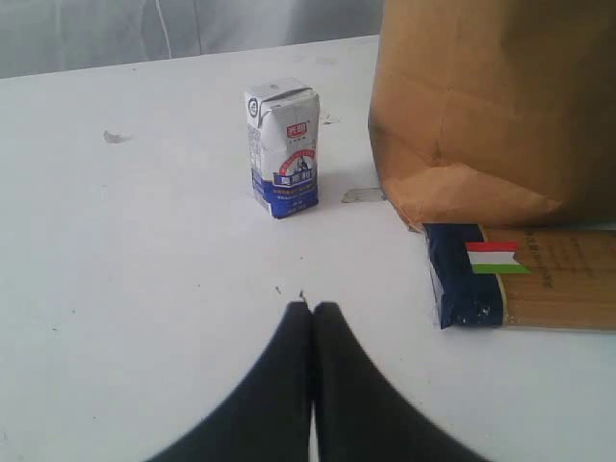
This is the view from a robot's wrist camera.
Tell me the distance between the camera and the spot at 503,361. Report lengths in centimetres.
Answer: 28
At what distance from the camera does the spot at 346,151 appear, in centimetres?
Answer: 48
need distance the spot at 534,195 to the spot at 503,361
Report lengths in centimetres.
Answer: 12
Distance of the spot at 331,43 relative to the spot at 346,151, in centimetres?
Answer: 32
farther from camera: the spot at 540,339 or the spot at 331,43?
Answer: spot at 331,43
